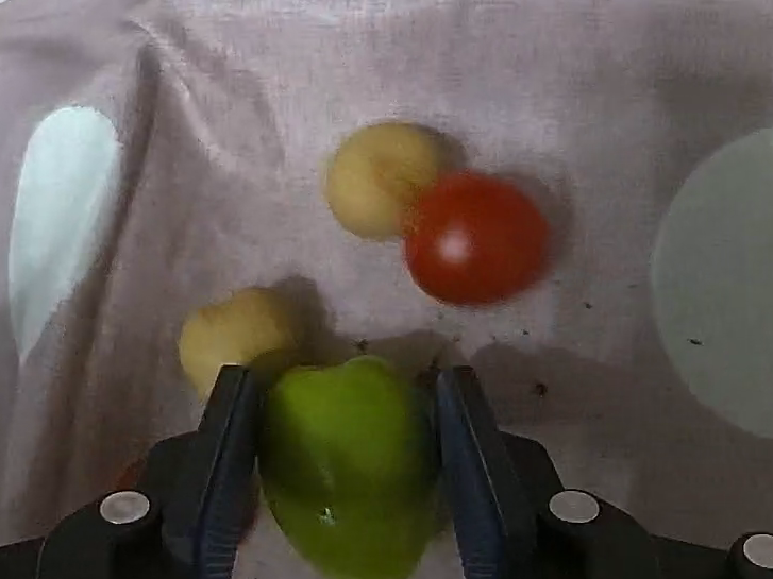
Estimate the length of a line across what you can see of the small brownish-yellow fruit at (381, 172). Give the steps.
Real size: about 2.6 cm
Edge pixels: (345, 228), (413, 125)
Apparent size = sqrt((413 - 345)^2 + (228 - 125)^2) = 123 px
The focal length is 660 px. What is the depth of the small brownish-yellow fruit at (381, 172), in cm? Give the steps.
Depth = focal length * real size / apparent size = 660 * 2.6 / 123 = 14.0 cm
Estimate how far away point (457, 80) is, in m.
0.147
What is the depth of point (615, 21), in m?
0.129
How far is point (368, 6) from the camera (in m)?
0.142
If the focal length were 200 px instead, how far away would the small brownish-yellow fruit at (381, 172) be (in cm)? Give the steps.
Depth = focal length * real size / apparent size = 200 * 2.6 / 123 = 4.2 cm
